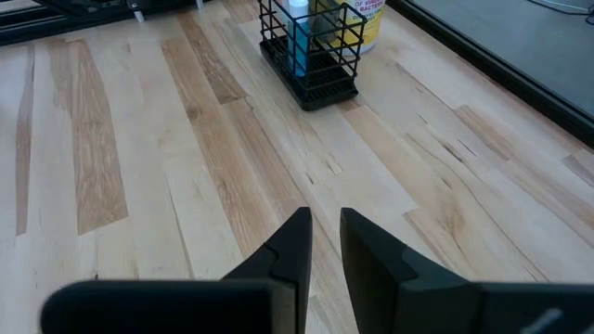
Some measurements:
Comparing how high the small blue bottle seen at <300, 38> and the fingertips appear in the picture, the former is higher.
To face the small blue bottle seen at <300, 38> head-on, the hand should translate 0.2in left and 2.9in up.
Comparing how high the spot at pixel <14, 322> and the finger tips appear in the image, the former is lower.
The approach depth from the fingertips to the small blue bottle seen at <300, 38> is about 11.9in.
